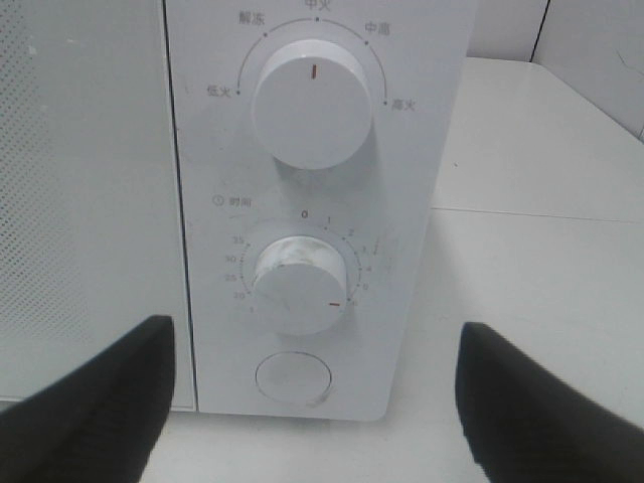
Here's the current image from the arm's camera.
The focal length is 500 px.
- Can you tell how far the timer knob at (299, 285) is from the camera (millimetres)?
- 184 mm.
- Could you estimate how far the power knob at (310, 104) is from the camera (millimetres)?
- 149 mm.
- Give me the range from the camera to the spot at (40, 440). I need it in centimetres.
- 6 cm.
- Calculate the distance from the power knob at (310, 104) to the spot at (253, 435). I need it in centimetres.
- 19 cm.
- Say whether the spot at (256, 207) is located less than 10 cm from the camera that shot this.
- No.
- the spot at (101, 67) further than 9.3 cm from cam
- Yes.
